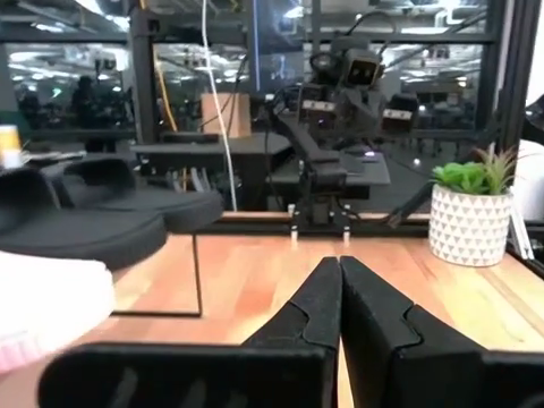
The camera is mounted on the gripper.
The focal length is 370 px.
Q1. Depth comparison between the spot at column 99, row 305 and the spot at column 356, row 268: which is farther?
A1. the spot at column 99, row 305

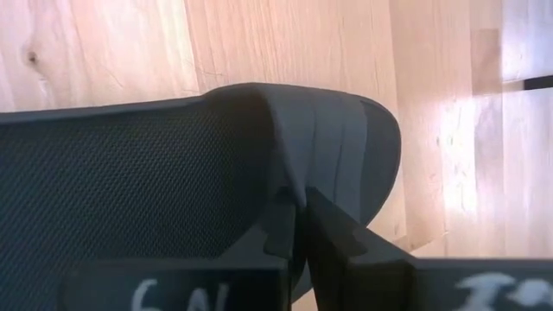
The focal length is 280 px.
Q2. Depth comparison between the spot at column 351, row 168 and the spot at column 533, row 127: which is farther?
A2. the spot at column 533, row 127

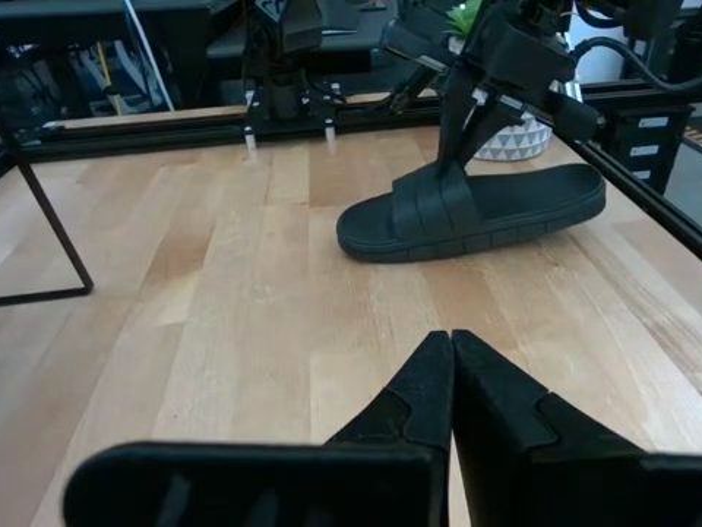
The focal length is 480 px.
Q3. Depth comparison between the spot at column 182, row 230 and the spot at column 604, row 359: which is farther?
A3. the spot at column 182, row 230

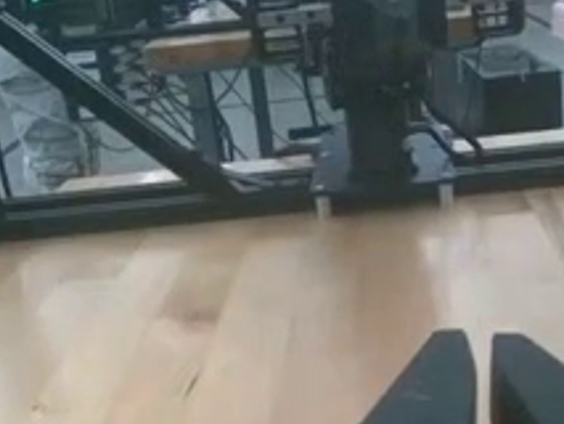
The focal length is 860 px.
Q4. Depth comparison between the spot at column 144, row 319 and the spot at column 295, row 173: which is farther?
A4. the spot at column 295, row 173

